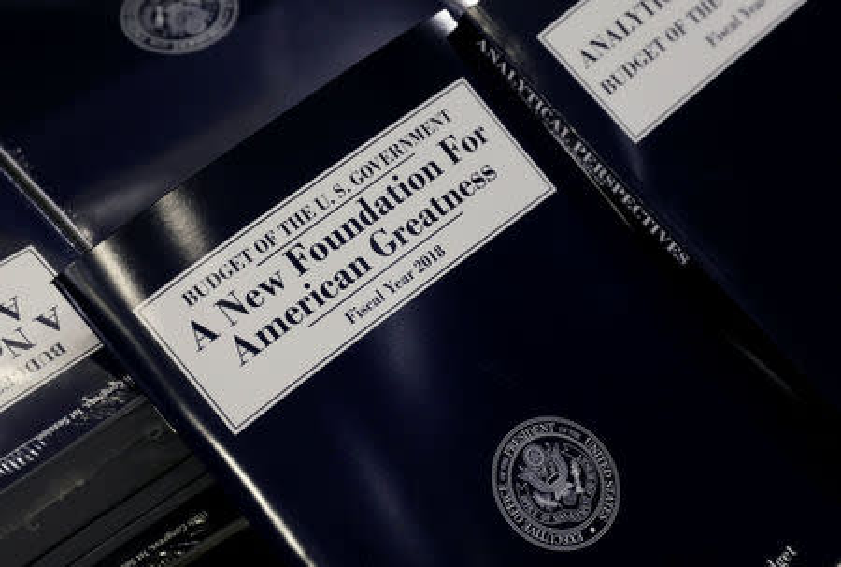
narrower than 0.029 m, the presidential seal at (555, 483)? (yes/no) No.
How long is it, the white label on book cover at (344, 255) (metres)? 0.128 m.
